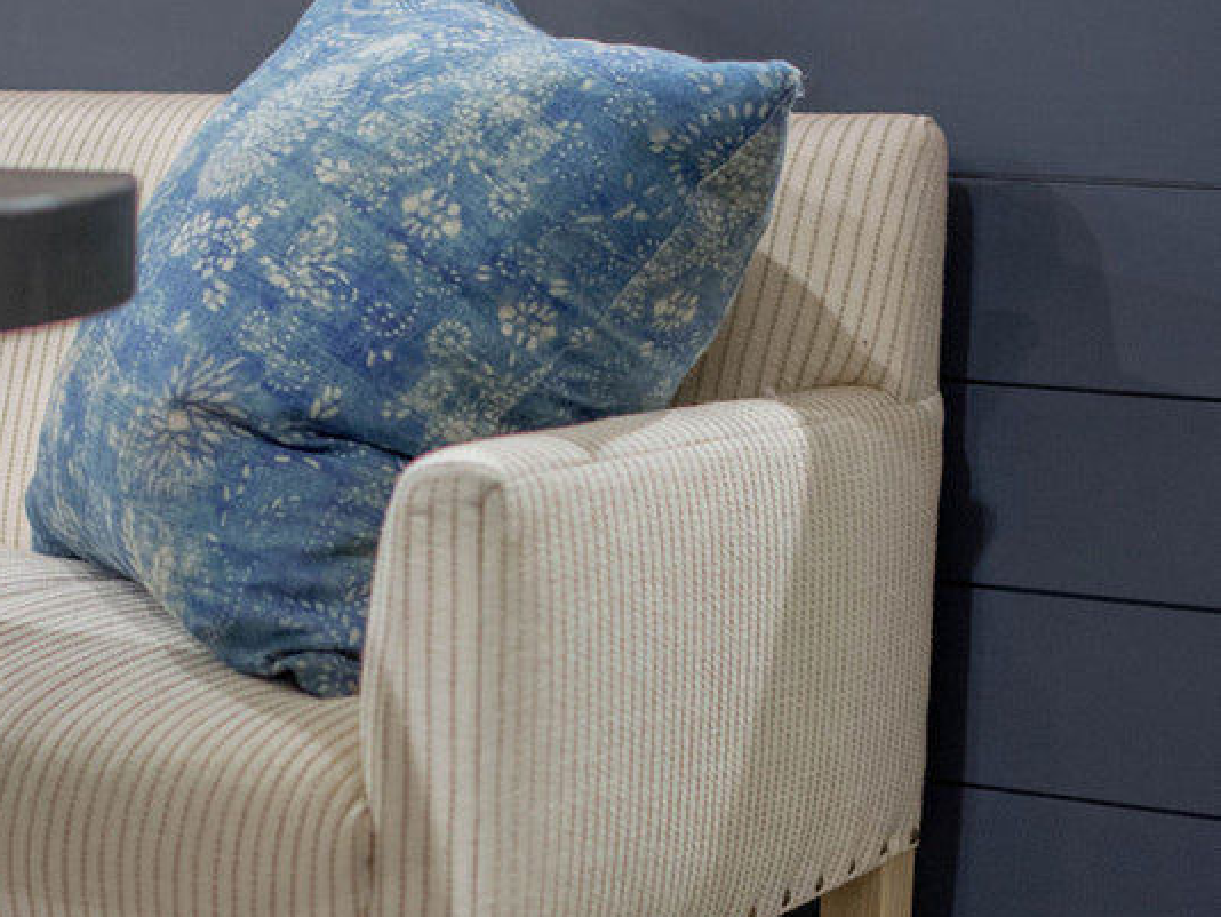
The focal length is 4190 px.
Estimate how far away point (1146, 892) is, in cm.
278.0
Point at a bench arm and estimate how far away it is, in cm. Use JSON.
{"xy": [636, 700], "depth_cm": 237.1}
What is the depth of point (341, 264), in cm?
243.1
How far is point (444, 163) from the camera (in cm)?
242.6
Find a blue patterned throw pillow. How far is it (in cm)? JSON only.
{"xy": [394, 291], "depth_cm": 242.1}
